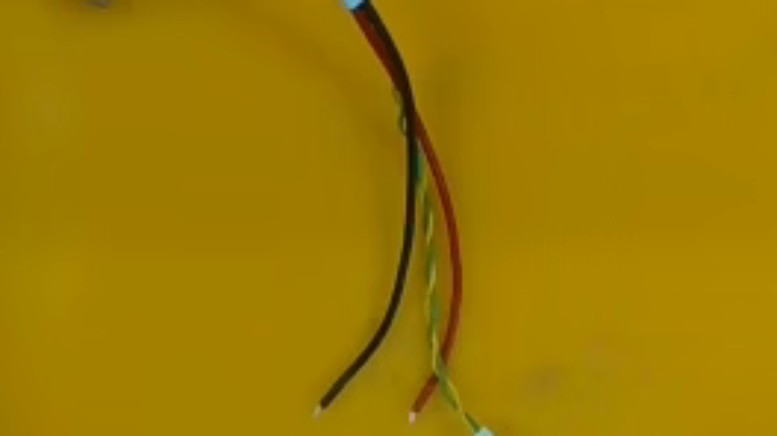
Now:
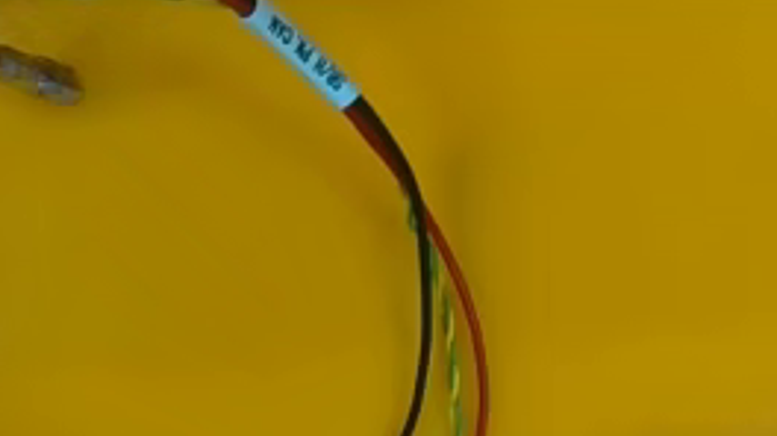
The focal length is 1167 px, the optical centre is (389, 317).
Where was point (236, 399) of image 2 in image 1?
[234, 284]
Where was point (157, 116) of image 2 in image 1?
[180, 19]
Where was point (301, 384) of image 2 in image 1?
[294, 272]
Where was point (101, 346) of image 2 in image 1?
[115, 229]
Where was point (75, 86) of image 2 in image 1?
out of view
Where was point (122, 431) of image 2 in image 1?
[128, 310]
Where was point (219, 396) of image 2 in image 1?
[219, 280]
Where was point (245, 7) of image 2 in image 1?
out of view
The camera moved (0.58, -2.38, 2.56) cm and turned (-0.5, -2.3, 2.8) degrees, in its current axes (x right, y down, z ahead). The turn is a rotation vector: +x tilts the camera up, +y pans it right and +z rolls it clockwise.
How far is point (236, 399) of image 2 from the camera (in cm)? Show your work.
Same point in image 1: (234, 284)
Lens distortion: small
Without the rotation = (234, 284) rotated by (0.5, 2.3, -2.8) degrees = (280, 280)
Parallax in y = 280 - 399 = -119 px
Pixels from centre = 280 - 317 = -37 px
Depth = (focal length * move down - pixels from centre * move ahead) / parallax = (1167 * (-2.38) - (-37) * 2.56) / (-119) = (-2777.46 - (-94.72)) / (-119) = -2682.74 / (-119) = 22.5 cm
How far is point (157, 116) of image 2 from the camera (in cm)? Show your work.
Same point in image 1: (180, 19)
Lens distortion: small
Without the rotation = (180, 19) rotated by (0.5, 2.3, -2.8) degrees = (213, 20)
Parallax in y = 20 - 116 = -96 px
Pixels from centre = 20 - 317 = -297 px
Depth = (focal length * move down - pixels from centre * move ahead) / parallax = (1167 * (-2.38) - (-297) * 2.56) / (-96) = (-2777.46 - (-760.32)) / (-96) = -2017.14 / (-96) = 21.0 cm
